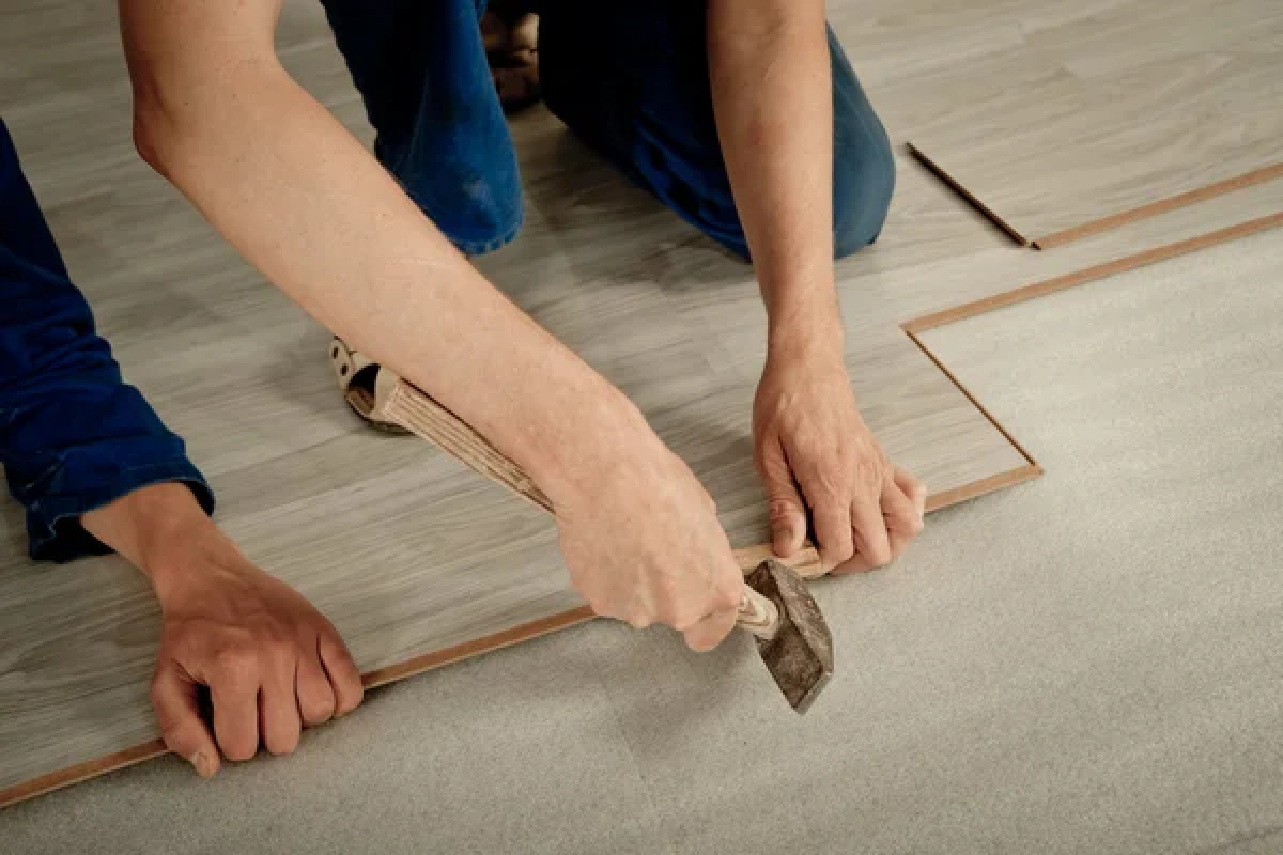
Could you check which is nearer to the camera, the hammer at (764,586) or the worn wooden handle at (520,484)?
The worn wooden handle is closest.
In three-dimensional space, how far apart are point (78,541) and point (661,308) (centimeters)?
Just about 45.4 cm.
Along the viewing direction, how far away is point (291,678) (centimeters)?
About 97.1 cm from the camera.
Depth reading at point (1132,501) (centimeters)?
I'd estimate 105.5 cm.
